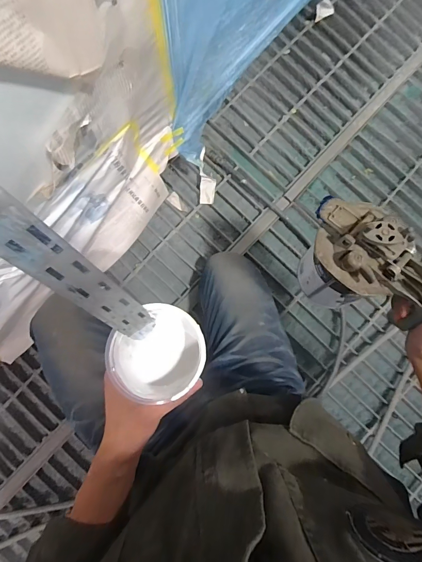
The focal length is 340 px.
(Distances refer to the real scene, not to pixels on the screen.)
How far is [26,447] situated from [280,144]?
1.04 m

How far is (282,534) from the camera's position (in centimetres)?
24.0

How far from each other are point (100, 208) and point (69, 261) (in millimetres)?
488

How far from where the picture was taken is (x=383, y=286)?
1.321 ft

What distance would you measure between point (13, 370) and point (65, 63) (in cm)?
78.3

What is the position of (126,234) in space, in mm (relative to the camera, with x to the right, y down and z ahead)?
(-198, -109, 784)

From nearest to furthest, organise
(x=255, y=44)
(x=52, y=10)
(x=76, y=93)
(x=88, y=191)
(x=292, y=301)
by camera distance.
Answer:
(x=52, y=10), (x=76, y=93), (x=88, y=191), (x=255, y=44), (x=292, y=301)

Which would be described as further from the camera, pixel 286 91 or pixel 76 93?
pixel 286 91

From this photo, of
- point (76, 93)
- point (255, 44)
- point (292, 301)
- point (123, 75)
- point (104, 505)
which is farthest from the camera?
point (292, 301)

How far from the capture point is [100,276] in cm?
24.5

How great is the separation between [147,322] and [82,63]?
257 mm

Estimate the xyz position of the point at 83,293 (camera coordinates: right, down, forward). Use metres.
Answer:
(-0.093, 0.009, 0.246)

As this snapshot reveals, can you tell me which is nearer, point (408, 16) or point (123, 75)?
point (123, 75)

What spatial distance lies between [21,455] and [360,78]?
4.455 ft

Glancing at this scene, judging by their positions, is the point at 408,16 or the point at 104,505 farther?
the point at 408,16

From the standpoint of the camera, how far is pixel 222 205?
2.966 ft

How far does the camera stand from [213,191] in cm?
88.7

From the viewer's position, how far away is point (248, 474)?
0.29m

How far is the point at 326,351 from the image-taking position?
0.90m

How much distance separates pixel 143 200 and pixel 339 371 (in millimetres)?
652

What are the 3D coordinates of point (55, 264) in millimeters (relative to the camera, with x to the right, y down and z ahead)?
(-99, -10, 215)

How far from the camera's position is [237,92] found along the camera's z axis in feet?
3.01

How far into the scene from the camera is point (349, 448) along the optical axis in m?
0.38
